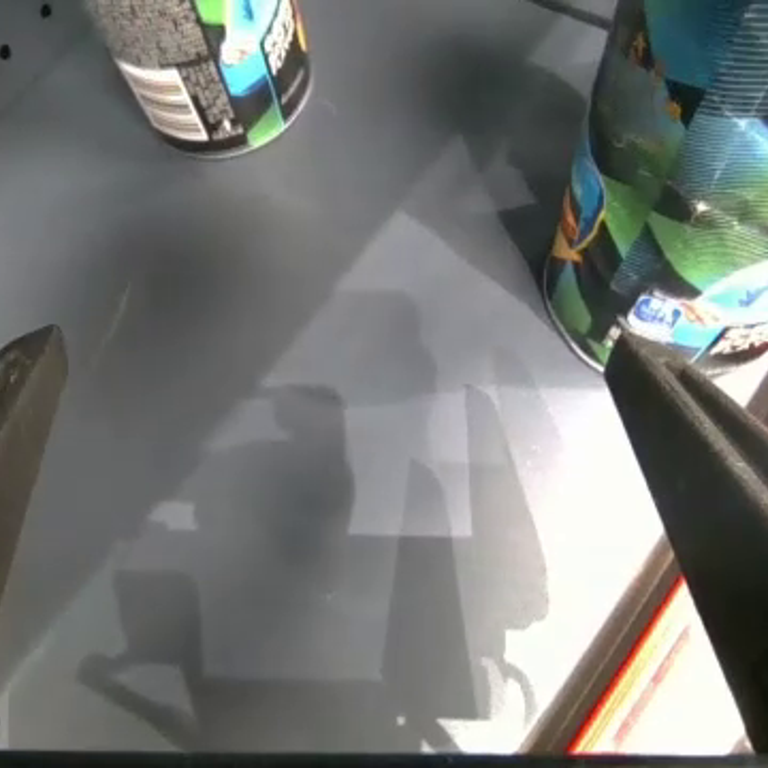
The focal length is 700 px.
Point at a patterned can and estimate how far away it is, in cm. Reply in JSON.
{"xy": [212, 60], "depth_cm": 22.4}
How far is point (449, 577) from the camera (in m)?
0.192
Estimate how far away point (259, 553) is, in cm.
20.3
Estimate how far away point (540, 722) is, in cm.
17.6
